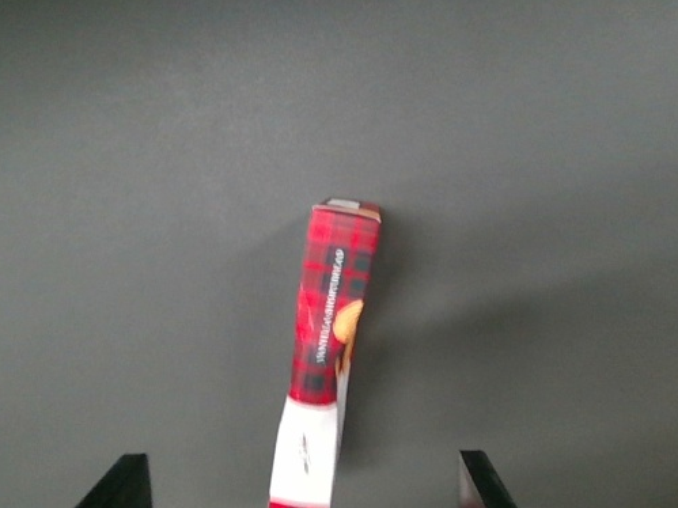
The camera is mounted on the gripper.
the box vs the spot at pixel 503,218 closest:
box
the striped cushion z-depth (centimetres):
no striped cushion in view
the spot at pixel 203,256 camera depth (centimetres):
42
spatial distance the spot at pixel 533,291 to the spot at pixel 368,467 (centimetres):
20
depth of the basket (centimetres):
basket not found
